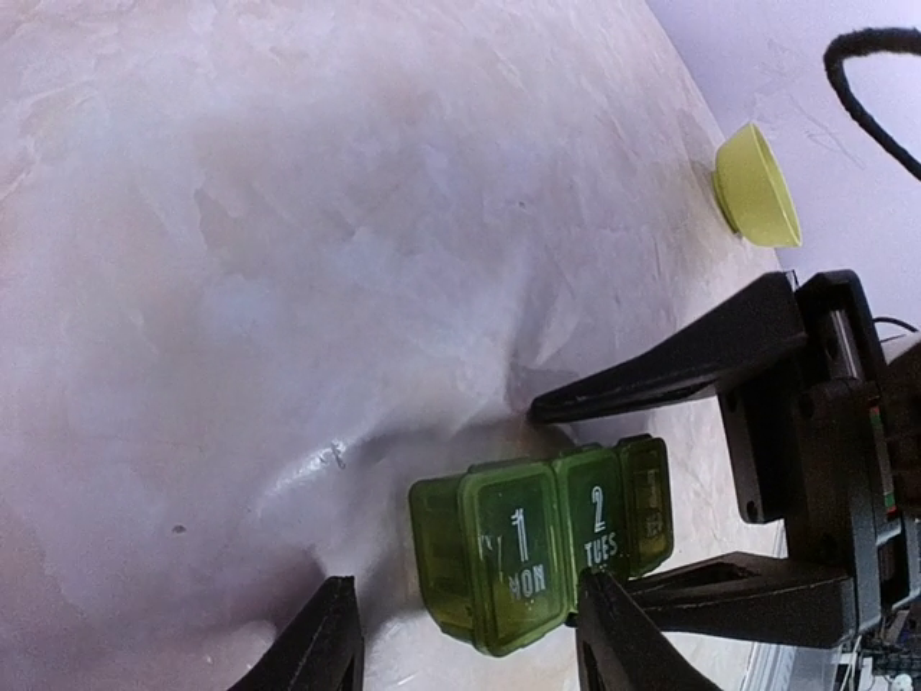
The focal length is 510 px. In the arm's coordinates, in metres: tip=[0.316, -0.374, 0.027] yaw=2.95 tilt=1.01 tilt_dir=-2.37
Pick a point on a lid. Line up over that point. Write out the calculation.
Lid: at (510, 511)
Where the gripper would land: (464, 597)
Error right in the image ~ 0.009 m
Error up in the image ~ 0.018 m
Image right, in the arm's axes = (cos(yaw), sin(yaw)) = (cos(2.95), sin(2.95)) = (-0.982, 0.190)
Image up, in the arm's axes = (-sin(yaw), cos(yaw)) = (-0.190, -0.982)
Move = error right * image right + error up * image up = 0.009 * (-0.982, 0.190) + 0.018 * (-0.190, -0.982) = (-0.012, -0.016) m
Target = tip + move = (0.316, -0.374) + (-0.012, -0.016) = (0.304, -0.390) m
Length of the move = sqrt((-0.012)**2 + (-0.016)**2) = 0.02000 m
Already lined up (within 0.02 m)? 0.02000 >= 0.02, so no
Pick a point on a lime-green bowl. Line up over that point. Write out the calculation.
Lime-green bowl: at (753, 195)
Where the gripper would land: (464, 597)
Error right in the image ~ 0.288 m
Error up in the image ~ 0.229 m
Image right, in the arm's axes = (cos(yaw), sin(yaw)) = (cos(2.95), sin(2.95)) = (-0.982, 0.190)
Image up, in the arm's axes = (-sin(yaw), cos(yaw)) = (-0.190, -0.982)
Move = error right * image right + error up * image up = 0.288 * (-0.982, 0.190) + 0.229 * (-0.190, -0.982) = (-0.326, -0.170) m
Target = tip + move = (0.316, -0.374) + (-0.326, -0.170) = (-0.010, -0.544) m
Length of the move = sqrt((-0.326)**2 + (-0.170)**2) = 0.368 m
Already lined up (within 0.02 m)? 0.368 >= 0.02, so no
